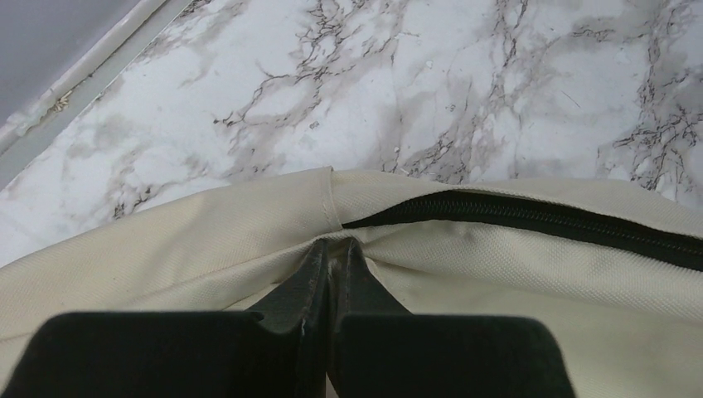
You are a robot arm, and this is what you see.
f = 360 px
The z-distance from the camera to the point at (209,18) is 27.7 cm.
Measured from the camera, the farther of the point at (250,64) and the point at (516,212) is the point at (250,64).
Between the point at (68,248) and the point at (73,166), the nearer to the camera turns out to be the point at (68,248).
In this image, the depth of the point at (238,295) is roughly 16.6 cm.
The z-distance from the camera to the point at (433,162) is 26.5 cm.
